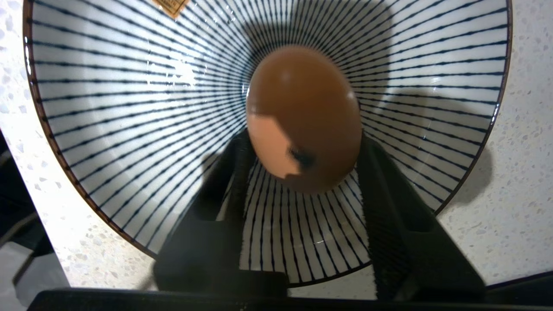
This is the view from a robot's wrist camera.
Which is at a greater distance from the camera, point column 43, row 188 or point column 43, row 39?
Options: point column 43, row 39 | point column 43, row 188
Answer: point column 43, row 188
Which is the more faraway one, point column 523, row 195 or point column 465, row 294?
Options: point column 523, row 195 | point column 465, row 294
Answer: point column 523, row 195
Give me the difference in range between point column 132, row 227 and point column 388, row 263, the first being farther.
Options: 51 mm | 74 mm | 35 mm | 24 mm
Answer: 35 mm
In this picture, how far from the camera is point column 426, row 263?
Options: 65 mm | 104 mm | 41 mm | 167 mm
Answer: 65 mm
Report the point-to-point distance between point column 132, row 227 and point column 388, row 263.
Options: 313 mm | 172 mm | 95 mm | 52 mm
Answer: 95 mm
